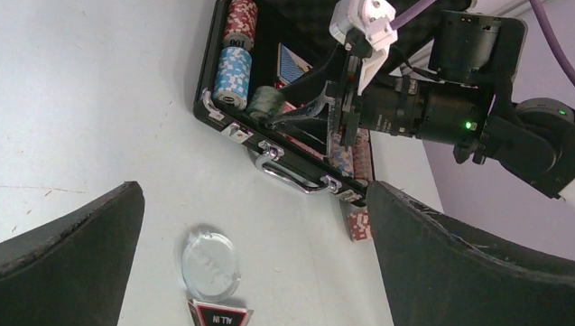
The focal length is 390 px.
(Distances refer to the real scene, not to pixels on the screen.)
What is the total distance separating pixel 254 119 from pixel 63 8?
21.6 cm

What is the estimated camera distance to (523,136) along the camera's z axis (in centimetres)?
34.6

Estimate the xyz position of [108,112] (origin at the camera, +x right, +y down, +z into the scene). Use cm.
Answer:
(-16.6, -4.7, 34.6)

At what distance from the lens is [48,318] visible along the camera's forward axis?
0.263ft

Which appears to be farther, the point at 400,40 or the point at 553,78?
the point at 553,78

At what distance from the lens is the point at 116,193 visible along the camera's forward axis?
0.123 m

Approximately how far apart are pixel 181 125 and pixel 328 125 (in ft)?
0.502

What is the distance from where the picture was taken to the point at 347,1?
0.310 meters

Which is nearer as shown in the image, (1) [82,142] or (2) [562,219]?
(1) [82,142]

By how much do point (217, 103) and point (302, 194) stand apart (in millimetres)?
179

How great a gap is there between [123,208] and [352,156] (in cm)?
43.6

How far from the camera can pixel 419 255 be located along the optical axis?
0.105 metres

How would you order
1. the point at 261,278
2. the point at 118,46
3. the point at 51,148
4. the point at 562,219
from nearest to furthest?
1. the point at 51,148
2. the point at 118,46
3. the point at 261,278
4. the point at 562,219

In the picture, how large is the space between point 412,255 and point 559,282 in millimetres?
52

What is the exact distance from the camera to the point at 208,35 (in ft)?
1.585

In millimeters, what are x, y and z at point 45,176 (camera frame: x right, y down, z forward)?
(-189, 11, 289)

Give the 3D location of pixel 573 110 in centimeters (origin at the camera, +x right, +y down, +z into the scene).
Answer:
(25.1, -4.7, 35.7)

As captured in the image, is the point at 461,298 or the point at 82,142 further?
the point at 82,142

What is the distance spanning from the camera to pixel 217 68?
42.5 cm

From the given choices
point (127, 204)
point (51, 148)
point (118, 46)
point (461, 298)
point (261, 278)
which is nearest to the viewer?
point (461, 298)

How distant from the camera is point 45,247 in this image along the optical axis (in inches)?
3.19

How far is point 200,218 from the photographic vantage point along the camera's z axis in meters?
0.383

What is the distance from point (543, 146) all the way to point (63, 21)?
1.451ft
